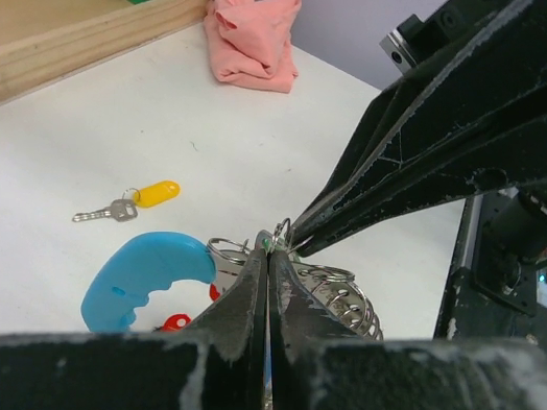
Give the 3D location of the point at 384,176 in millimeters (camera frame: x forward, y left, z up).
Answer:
(137, -37, 9)

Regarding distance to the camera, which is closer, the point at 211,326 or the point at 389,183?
the point at 211,326

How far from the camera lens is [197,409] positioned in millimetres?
33

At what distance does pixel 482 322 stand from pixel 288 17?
0.527m

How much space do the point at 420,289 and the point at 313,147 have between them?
0.708ft

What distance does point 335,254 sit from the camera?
0.399 meters

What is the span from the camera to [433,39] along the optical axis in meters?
0.157

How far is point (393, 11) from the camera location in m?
0.666

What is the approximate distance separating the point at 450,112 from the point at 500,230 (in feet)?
1.300

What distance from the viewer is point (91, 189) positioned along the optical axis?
370 millimetres

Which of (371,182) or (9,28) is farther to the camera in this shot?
(9,28)

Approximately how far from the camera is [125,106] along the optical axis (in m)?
0.465

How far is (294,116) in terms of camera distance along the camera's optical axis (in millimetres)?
554

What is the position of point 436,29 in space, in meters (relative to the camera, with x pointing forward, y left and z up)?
(0.151, -0.061, 0.065)

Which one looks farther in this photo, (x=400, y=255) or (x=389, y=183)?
(x=400, y=255)

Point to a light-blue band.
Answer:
[143, 274]

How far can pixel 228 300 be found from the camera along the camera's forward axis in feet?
0.314

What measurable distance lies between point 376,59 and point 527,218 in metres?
0.407

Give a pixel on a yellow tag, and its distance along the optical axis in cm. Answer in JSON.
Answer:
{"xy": [138, 198], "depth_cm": 37.3}
